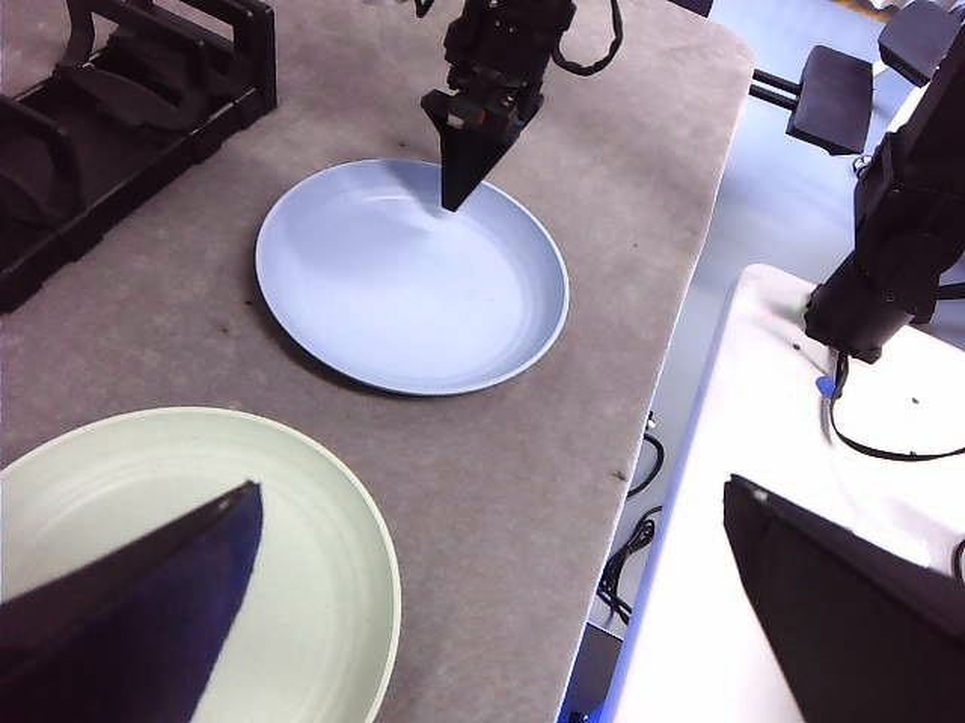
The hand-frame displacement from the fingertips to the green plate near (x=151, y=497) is 16.9 cm left, 10.9 cm down and 18.8 cm forward.
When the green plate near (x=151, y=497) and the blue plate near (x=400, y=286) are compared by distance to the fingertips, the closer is the green plate.
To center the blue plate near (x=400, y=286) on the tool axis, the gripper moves 6.3 cm left and 4.1 cm down.
